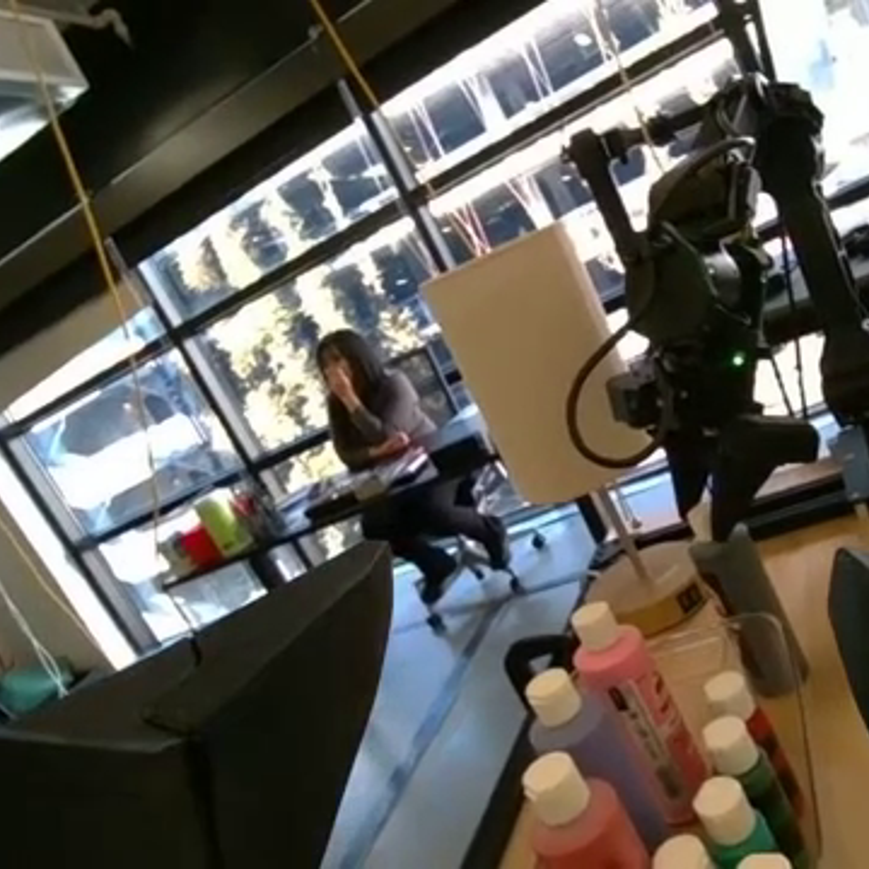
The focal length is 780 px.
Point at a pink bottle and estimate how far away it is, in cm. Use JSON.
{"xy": [611, 660], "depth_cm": 51.1}
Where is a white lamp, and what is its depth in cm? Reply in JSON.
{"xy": [515, 305], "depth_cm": 72.4}
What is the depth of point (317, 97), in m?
3.462
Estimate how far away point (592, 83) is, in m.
3.254
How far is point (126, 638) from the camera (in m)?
4.649
